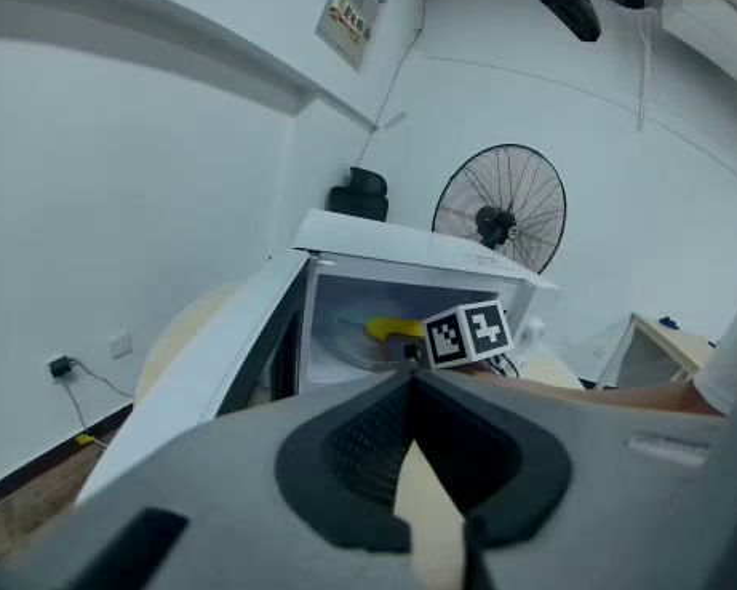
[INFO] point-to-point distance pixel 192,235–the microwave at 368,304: 0.810 metres.
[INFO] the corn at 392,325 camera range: 0.448 metres.
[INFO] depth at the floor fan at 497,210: 0.953 metres.
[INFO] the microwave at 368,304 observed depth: 0.588 metres.
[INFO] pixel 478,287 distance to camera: 0.342 metres.
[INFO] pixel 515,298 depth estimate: 0.365 metres.
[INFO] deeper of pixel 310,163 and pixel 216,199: Pixel 310,163.
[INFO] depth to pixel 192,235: 0.874 metres.
